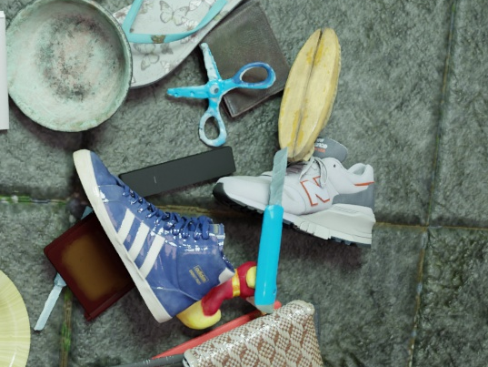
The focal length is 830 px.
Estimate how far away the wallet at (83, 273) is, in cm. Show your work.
Edges: (66, 230), (113, 303)
Real span parallel to the image plane ≈ 10.8 cm
Span in the image = √((113 - 66)² + (303 - 230)²) = 87 px
Depth = focal length · real span / span in the image = 830 · 10.8 / 87 = 103.0 cm
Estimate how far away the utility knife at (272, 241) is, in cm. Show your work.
Edges: (277, 150), (263, 313)
Real span parallel to the image plane ≈ 19.6 cm
Span in the image = √((277 - 263)² + (313 - 150)²) = 164 px
Depth = focal length · real span / span in the image = 830 · 19.6 / 164 = 99.2 cm
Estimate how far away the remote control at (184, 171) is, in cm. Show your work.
Edges: (127, 185), (233, 156)
Real span parallel to the image plane ≈ 13.9 cm
Span in the image = √((233 - 127)² + (185 - 156)²) = 110 px
Depth = focal length · real span / span in the image = 830 · 13.9 / 110 = 104.9 cm
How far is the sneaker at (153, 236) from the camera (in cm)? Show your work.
Edges: (84, 149), (180, 314)
Real span parallel to the image plane ≈ 22.7 cm
Span in the image = √((180 - 84)² + (314 - 149)²) = 191 px
Depth = focal length · real span / span in the image = 830 · 22.7 / 191 = 98.6 cm
